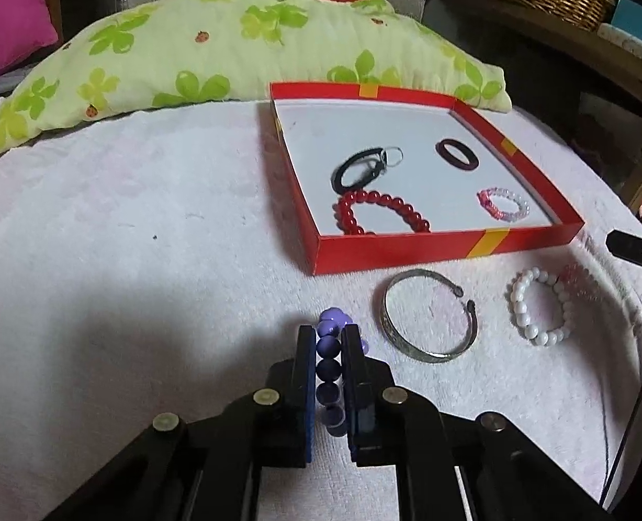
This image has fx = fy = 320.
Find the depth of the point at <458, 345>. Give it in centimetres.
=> 17.2 centimetres
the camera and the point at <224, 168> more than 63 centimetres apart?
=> no
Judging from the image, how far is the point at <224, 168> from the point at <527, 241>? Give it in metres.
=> 0.263 metres
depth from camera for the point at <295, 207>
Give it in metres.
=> 0.237 metres
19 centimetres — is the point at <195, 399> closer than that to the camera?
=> yes
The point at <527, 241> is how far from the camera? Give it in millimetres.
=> 220 millimetres
